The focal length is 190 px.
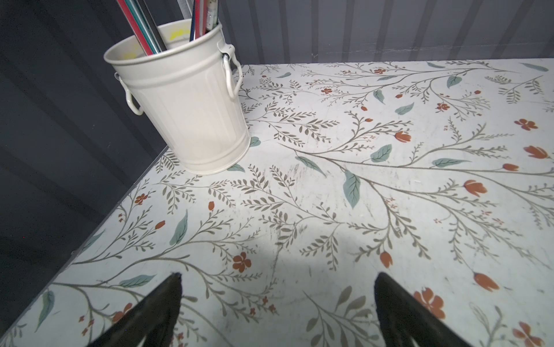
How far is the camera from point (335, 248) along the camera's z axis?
0.494ft

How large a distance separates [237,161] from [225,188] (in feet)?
0.114

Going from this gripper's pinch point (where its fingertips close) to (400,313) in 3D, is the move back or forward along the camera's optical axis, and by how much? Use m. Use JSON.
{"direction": "back", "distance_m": 0.019}

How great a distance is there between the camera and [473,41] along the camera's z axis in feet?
0.987

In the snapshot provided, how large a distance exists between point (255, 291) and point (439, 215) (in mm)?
153

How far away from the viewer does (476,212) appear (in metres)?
0.151

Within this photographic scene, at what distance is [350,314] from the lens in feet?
0.406

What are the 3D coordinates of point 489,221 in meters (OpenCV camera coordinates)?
(0.159, 0.033, 0.146)

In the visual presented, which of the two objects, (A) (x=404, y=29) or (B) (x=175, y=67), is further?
(A) (x=404, y=29)

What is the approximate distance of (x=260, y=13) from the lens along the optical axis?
0.357 m

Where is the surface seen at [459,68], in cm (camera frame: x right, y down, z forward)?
(26.0, -14.1, 27.8)

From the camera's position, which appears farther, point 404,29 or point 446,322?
point 404,29

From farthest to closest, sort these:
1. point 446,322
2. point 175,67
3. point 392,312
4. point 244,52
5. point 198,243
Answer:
point 244,52 → point 198,243 → point 175,67 → point 446,322 → point 392,312

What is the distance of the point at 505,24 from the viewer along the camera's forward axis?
0.278 metres

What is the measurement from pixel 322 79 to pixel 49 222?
15.10 inches

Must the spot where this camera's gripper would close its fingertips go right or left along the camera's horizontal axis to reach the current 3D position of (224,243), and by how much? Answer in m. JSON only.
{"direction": "left", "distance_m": 0.044}

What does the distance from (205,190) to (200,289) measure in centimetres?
9.1

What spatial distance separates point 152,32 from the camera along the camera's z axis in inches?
7.05

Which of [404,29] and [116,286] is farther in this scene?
[404,29]

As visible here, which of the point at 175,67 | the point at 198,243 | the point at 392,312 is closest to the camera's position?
the point at 392,312

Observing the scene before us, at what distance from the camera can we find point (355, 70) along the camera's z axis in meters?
0.319

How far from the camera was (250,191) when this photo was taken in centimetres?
19.8

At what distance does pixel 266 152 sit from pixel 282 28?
267 mm

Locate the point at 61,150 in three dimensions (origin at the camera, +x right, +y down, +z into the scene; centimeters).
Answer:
(-23.1, -2.3, 20.8)

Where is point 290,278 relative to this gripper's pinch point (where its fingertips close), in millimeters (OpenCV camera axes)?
(11, 21, 48)

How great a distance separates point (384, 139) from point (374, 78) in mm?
132

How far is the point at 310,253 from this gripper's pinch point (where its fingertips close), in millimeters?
63
